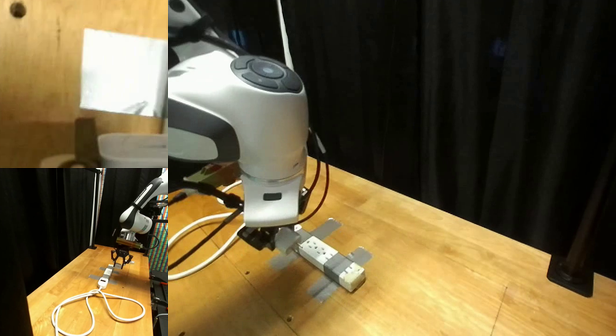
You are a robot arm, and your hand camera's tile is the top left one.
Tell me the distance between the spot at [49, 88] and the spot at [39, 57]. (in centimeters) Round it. Around 2 centimeters.
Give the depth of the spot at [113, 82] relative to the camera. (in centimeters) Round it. The camera is 25 centimeters from the spot at [113, 82].
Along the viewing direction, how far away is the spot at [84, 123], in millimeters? 160 millimeters from the camera.
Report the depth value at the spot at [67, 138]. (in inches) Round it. That's 10 inches.
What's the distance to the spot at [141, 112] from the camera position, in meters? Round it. Roughly 0.26 meters.
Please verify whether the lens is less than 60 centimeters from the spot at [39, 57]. Yes
